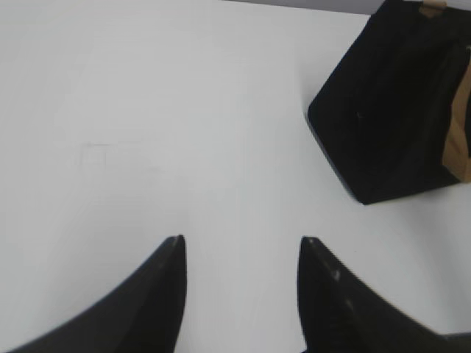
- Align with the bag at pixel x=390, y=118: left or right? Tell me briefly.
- Right, as far as I can tell.
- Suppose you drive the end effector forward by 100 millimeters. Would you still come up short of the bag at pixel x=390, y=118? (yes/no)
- Yes
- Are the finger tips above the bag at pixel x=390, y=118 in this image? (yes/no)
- No.
